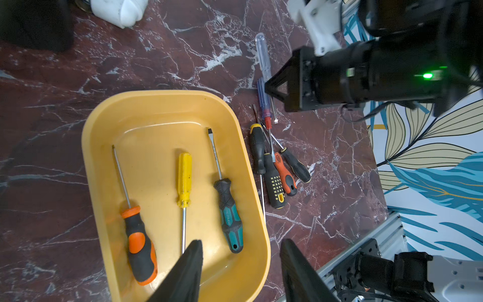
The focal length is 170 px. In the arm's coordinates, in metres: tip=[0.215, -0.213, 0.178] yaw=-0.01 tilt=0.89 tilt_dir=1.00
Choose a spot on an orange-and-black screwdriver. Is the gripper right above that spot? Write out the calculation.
Orange-and-black screwdriver: pixel (141, 253)
Spot straight below the gripper: (175, 217)
Gap right in the image ≈ -0.038 m
Gap up in the image ≈ -0.030 m
Image right, in the arm's axes = (cos(yaw), sin(yaw)) = (cos(-0.01), sin(-0.01)) = (1.000, -0.010)
Image up, in the arm's axes = (-sin(yaw), cos(yaw)) = (0.010, 1.000)
Move = gap right × image right + gap up × image up = -0.038 × (1.000, -0.010) + (-0.030) × (0.010, 1.000) = (-0.038, -0.030) m
New position = tip + move = (0.215, -0.213) + (-0.038, -0.030) = (0.177, -0.243) m
Distance to move = √((-0.038)² + (-0.030)²) = 0.048 m
Lined up (within 0.02 m)? 0.048 ≥ 0.02, so no
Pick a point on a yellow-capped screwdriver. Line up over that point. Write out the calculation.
Yellow-capped screwdriver: pixel (185, 156)
Spot straight below the gripper: (175, 217)
Gap right in the image ≈ 0.000 m
Gap up in the image ≈ 0.074 m
Image right, in the arm's axes = (cos(yaw), sin(yaw)) = (cos(-0.01), sin(-0.01)) = (1.000, -0.010)
Image up, in the arm's axes = (-sin(yaw), cos(yaw)) = (0.010, 1.000)
Move = gap right × image right + gap up × image up = 0.000 × (1.000, -0.010) + 0.074 × (0.010, 1.000) = (0.001, 0.074) m
New position = tip + move = (0.215, -0.213) + (0.001, 0.074) = (0.216, -0.139) m
Distance to move = √(0.001² + 0.074²) = 0.074 m
Lined up already (within 0.02 m)? 0.074 ≥ 0.02, so no
